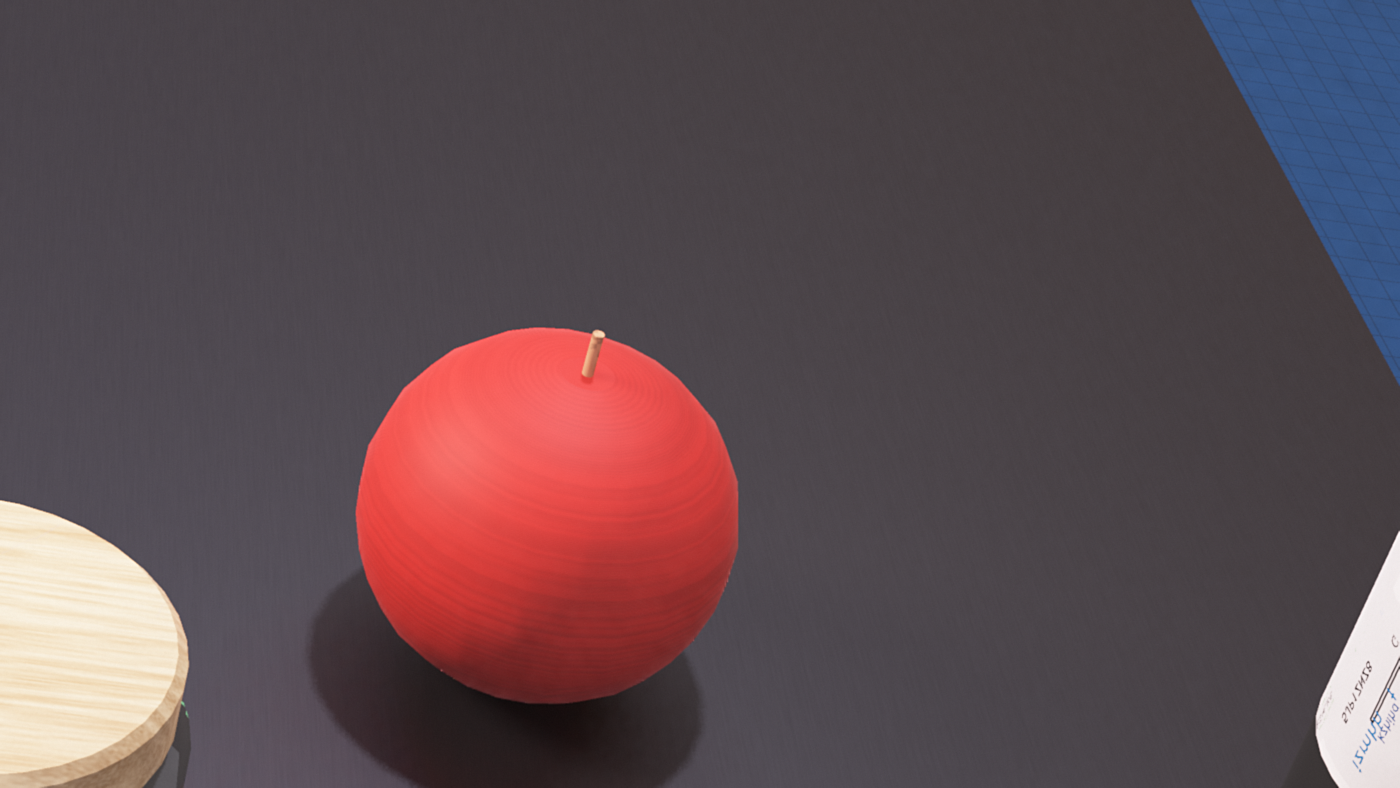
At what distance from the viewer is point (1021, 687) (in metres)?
0.734

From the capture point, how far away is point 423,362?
78.2 cm

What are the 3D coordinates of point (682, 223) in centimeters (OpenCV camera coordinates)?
(-0.5, -4.6, 86.6)

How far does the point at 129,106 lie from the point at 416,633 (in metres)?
0.243

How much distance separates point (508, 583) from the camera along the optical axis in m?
0.642

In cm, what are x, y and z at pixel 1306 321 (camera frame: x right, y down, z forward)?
(17.3, -2.1, 90.7)

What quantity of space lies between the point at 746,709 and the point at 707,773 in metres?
0.025

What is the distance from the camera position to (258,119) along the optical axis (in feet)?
2.809

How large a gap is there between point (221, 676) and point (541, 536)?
0.267 ft

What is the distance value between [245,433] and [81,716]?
235mm

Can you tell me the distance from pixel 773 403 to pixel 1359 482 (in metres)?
0.162

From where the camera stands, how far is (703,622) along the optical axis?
672 mm

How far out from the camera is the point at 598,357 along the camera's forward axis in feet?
2.153

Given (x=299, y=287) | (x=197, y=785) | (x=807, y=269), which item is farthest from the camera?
(x=807, y=269)

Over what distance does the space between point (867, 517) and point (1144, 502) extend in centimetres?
8.1

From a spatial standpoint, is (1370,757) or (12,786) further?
(1370,757)

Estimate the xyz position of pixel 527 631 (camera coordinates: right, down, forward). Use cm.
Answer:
(-3.5, 4.8, 64.6)

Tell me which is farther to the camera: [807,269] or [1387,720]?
[807,269]

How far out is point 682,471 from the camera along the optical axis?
0.654 meters

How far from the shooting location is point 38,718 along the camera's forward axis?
50.6 centimetres

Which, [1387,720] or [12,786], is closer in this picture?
[12,786]

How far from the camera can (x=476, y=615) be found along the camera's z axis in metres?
0.646

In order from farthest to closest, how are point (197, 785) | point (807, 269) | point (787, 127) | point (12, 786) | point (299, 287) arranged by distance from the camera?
point (787, 127)
point (807, 269)
point (299, 287)
point (197, 785)
point (12, 786)
